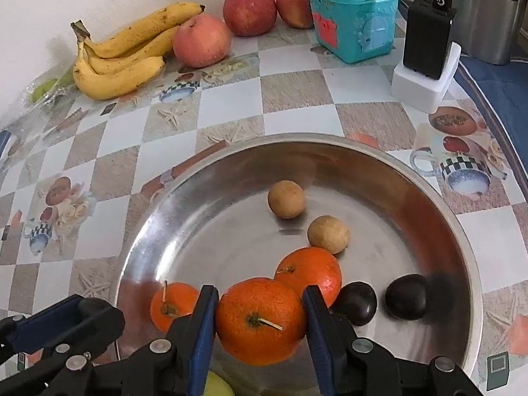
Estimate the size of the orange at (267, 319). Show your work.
Physical size ≈ 3.4 cm
Opposite edges: (217, 335), (302, 308)
Size in pixels = √((302 - 217)² + (335 - 308)²) = 89 px
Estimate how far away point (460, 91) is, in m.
0.215
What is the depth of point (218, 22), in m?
0.271
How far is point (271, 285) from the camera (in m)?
0.107
